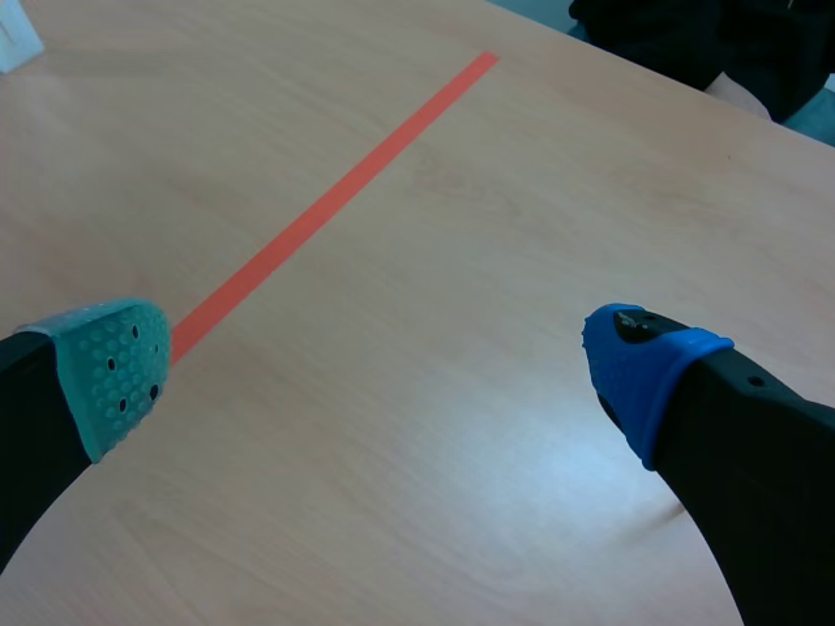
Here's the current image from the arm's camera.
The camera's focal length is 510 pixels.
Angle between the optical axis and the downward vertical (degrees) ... 31
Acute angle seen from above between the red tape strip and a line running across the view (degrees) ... 56
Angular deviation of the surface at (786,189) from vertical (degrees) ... 90
